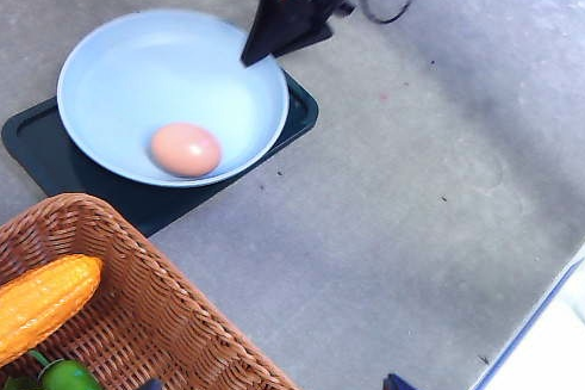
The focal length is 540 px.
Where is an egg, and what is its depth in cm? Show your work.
Pixel: (185, 148)
Endpoints: (150, 150), (221, 150)
Size in the image = 221 - 150 = 71 px
Actual size ≈ 6.3 cm
Distance = focal length * actual size / size in the image = 540 * 6.3 / 71 = 47.9 cm
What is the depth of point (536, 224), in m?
0.551
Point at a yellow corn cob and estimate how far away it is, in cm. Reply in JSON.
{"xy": [29, 308], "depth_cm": 36.6}
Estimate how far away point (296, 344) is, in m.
0.446
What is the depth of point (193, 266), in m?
0.461
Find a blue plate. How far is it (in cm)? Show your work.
Pixel: (153, 69)
Endpoints: (57, 90), (288, 106)
Size in the image = sqrt((288 - 57)^2 + (106 - 90)^2) = 232 px
Actual size ≈ 21.1 cm
Distance = focal length * actual size / size in the image = 540 * 21.1 / 232 = 49.1 cm
